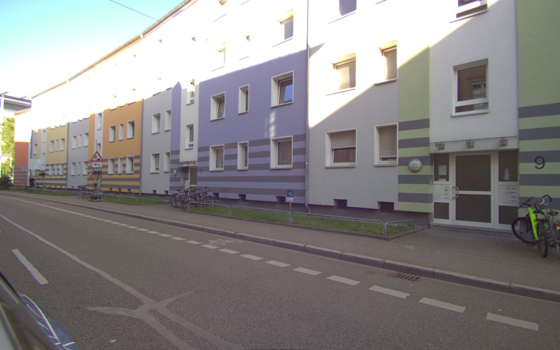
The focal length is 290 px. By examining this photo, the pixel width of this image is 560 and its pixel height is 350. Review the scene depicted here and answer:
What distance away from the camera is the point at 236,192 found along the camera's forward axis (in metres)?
14.6

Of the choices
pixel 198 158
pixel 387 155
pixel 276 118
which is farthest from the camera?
pixel 198 158

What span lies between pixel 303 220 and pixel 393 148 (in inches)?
150

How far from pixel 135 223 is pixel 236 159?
566cm

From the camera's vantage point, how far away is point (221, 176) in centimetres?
1538

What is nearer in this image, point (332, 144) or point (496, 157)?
point (496, 157)

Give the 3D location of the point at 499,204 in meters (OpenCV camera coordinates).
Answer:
(6.13, 0.80, 7.96)

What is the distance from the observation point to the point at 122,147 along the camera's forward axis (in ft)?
78.4

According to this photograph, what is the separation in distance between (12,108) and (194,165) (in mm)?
85859

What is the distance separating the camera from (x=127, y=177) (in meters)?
23.1

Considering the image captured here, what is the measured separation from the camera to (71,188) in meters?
31.1

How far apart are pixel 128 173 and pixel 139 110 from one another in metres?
5.04

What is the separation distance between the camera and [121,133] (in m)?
24.5

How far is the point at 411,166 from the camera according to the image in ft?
29.9

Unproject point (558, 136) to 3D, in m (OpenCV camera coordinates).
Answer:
(6.74, -0.87, 6.94)

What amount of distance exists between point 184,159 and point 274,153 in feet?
24.2

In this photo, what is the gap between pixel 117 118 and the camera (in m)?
24.6

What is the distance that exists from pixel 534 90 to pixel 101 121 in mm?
30160

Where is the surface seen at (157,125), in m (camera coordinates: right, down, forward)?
(-8.58, -3.44, 21.14)

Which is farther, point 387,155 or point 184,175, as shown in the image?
point 184,175

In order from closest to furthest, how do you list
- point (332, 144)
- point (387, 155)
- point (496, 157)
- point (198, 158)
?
point (496, 157) < point (387, 155) < point (332, 144) < point (198, 158)

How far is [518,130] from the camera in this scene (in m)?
7.45
